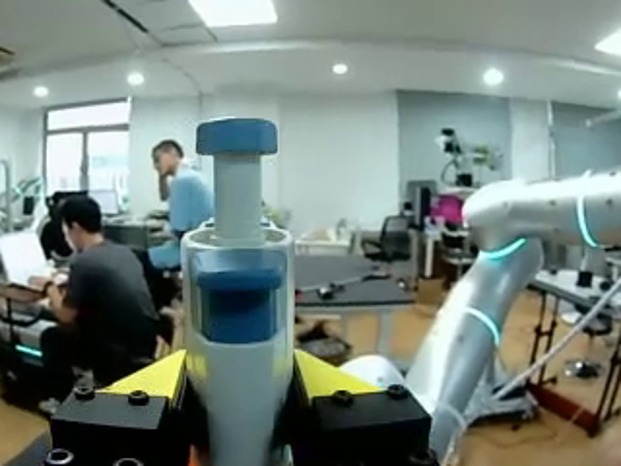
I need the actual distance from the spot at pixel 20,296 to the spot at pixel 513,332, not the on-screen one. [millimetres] 3688
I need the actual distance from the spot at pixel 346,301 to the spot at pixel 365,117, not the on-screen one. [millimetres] 3869
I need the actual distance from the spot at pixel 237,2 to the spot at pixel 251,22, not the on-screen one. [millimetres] 502
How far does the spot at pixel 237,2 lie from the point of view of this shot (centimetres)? 266.0
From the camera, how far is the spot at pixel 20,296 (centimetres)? 157.8
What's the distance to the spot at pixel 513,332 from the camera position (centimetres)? 333.3
